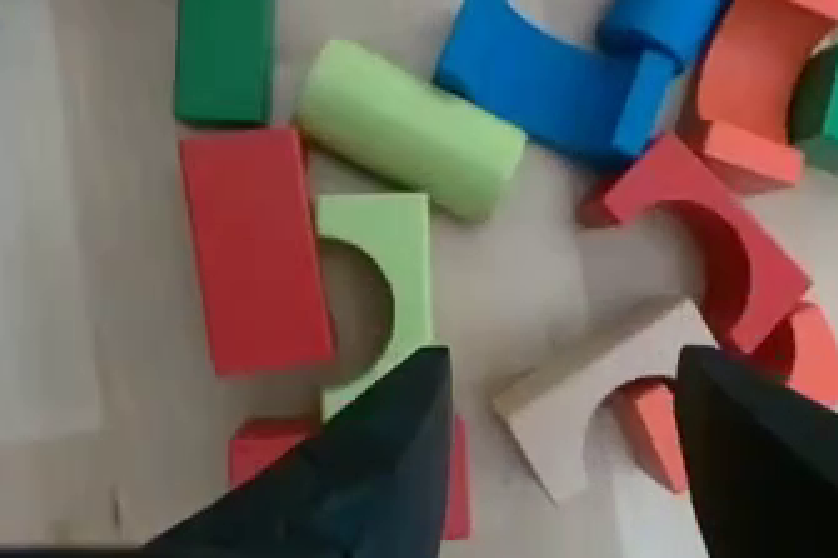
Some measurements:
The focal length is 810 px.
Taking the gripper as zero, is the pale green cylinder @ [376, 113]'s sideways error toward the camera's right or left?
A: left
B: right
A: left
Swiping the pale green cylinder @ [376, 113] away from the gripper: right or left, from the camera's view?
A: left
B: right
A: left
